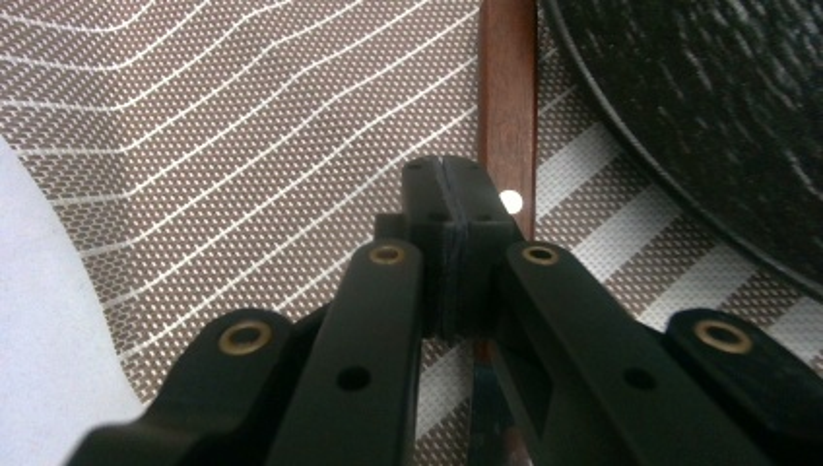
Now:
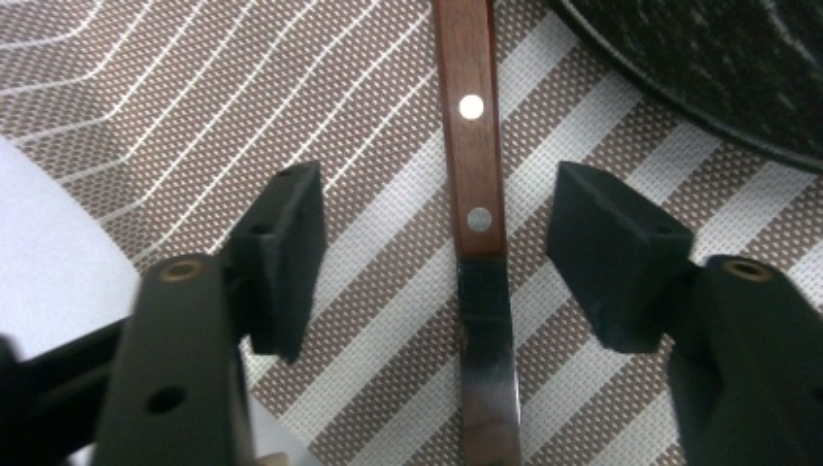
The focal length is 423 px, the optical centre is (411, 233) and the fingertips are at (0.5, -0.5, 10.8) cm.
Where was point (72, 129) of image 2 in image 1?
[84, 153]
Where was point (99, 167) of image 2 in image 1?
[99, 198]
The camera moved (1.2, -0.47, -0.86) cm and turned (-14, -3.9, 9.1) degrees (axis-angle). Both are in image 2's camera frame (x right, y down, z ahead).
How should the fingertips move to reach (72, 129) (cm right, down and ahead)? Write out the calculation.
Same point in image 1: (84, 153)
Lens distortion: small
With the camera's turn undone = (84, 153) rotated by (14, 3.9, -9.1) degrees = (93, 99)
Parallax in y = 99 - 129 = -30 px
Pixels from centre = 99 - 233 = -134 px
Depth = (focal length * move down - pixels from centre * move ahead) / parallax = (423 * (-0.47) - (-134) * (-0.86)) / (-30) = (-198.81 - 115.24) / (-30) = -314.05 / (-30) = 10.5 cm
Right of the camera = (x - centre x) * depth / focal length = (72 - 411) * 10.5 / 423 = -8.4 cm
Down from the camera = (y - centre y) * depth / focal length = (129 - 233) * 10.5 / 423 = -2.6 cm
From the fingertips = (right, down, depth) - fingertips = (-8.4, -2.6, 10.5) - (0.5, -0.5, 10.8) = (-8.9, -2.1, -0.3) cm
Is that point where the fingertips would close? no
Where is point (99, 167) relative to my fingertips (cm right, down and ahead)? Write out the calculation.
Same point in image 1: (99, 198)
Lens distortion: small
With the camera's turn undone = (99, 198) rotated by (14, 3.9, -9.1) degrees = (122, 143)
Parallax in y = 143 - 167 = -24 px
Pixels from centre = 143 - 233 = -90 px
Depth = (focal length * move down - pixels from centre * move ahead) / parallax = (423 * (-0.47) - (-90) * (-0.86)) / (-24) = (-198.81 - 77.4) / (-24) = -276.21 / (-24) = 11.5 cm
Right of the camera = (x - centre x) * depth / focal length = (99 - 411) * 11.5 / 423 = -8.5 cm
Down from the camera = (y - centre y) * depth / focal length = (167 - 233) * 11.5 / 423 = -1.8 cm
From the fingertips = (right, down, depth) - fingertips = (-8.5, -1.8, 11.5) - (0.5, -0.5, 10.8) = (-9.0, -1.3, 0.7) cm
Is that point where the fingertips would close? no
